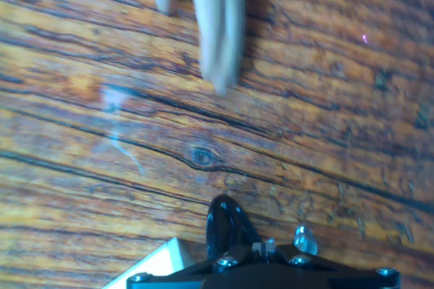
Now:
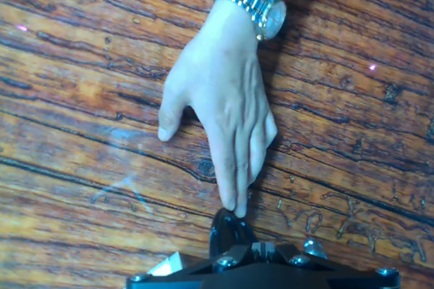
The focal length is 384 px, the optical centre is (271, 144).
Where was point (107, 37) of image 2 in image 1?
[94, 29]
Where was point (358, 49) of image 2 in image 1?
[348, 34]
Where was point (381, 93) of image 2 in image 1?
[371, 79]
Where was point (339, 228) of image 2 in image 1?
[330, 212]
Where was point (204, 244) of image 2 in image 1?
[200, 229]
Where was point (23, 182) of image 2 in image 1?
[22, 174]
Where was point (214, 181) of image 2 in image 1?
[208, 169]
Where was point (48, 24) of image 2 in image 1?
[34, 16]
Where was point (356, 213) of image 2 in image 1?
[346, 198]
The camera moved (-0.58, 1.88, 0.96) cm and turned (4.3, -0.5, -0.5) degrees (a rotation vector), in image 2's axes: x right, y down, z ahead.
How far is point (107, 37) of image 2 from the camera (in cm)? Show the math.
In image 1: (94, 29)
Lens distortion: small
With the camera's turn undone = (94, 29) rotated by (-4.3, 0.5, 0.5) degrees = (102, 59)
Shift in y = 59 − 37 = 22 px
Pixels from centre = 59 − 144 = -85 px
Depth = (focal length × move down − pixels from centre × move ahead) ÷ shift = (384 × 1.88 − (-85) × 0.96) ÷ 22 = (721.92 − (-81.6)) ÷ 22 = 803.52 ÷ 22 = 36.5 cm
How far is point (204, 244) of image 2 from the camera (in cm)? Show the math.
In image 1: (200, 229)
Lens distortion: small
With the camera's turn undone = (200, 229) rotated by (-4.3, 0.5, 0.5) degrees = (201, 259)
Shift in y = 259 − 244 = 15 px
Pixels from centre = 259 − 144 = 115 px
Depth = (focal length × move down − pixels from centre × move ahead) ÷ shift = (384 × 1.88 − 115 × 0.96) ÷ 15 = (721.92 − 110.4) ÷ 15 = 611.52 ÷ 15 = 40.8 cm
